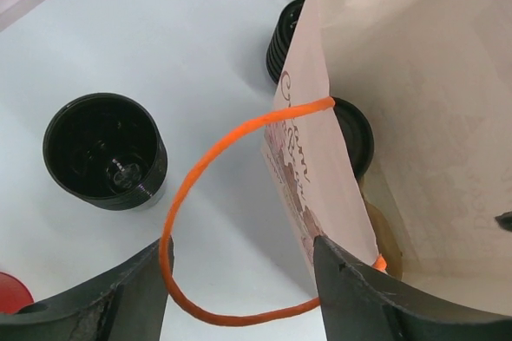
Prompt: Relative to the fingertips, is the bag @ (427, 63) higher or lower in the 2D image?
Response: higher

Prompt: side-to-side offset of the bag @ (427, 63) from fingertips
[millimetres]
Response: 151 to the right

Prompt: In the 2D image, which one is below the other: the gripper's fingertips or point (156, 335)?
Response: point (156, 335)

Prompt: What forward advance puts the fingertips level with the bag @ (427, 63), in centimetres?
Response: 18.2

